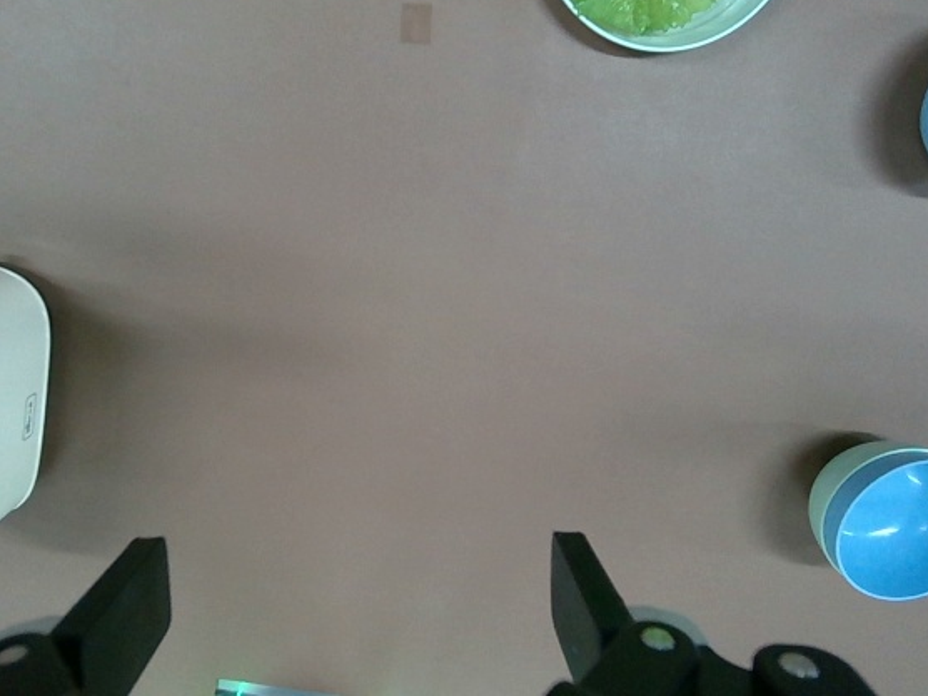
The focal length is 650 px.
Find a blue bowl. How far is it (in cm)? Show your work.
Position in the image: (888, 528)
Opposite edges: (877, 459), (877, 596)
Span in the image = 596 - 459 = 137 px
True span ≈ 12.1 cm
Distance from the camera = focal length · true span / span in the image = 650 · 12.1 / 137 = 57.4 cm
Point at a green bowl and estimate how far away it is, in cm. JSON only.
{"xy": [832, 499], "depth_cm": 54.4}
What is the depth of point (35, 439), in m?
0.553
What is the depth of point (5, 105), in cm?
52.3
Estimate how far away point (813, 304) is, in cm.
55.4
